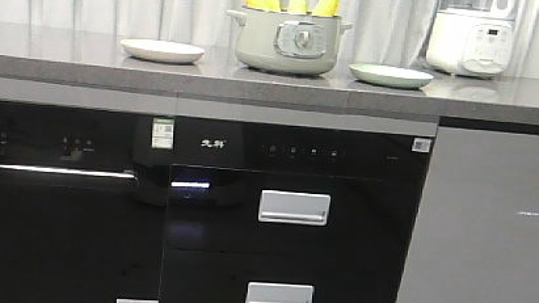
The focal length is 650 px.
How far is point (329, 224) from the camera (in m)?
1.541
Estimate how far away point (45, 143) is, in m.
1.386
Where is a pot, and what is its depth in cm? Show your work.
Location: (276, 42)
Edges: (238, 37), (337, 47)
Span in pixels = √((337 - 238)² + (47 - 37)²) = 100 px
Actual span ≈ 22.9 cm
Distance from the camera = focal length · actual span / span in pixels = 650 · 22.9 / 100 = 148.8 cm
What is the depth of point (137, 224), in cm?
148.0
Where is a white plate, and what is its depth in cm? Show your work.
Location: (144, 49)
Edges: (121, 45), (199, 56)
Span in pixels = √((199 - 121)² + (56 - 45)²) = 79 px
Actual span ≈ 17.6 cm
Distance from the camera = focal length · actual span / span in pixels = 650 · 17.6 / 79 = 144.8 cm
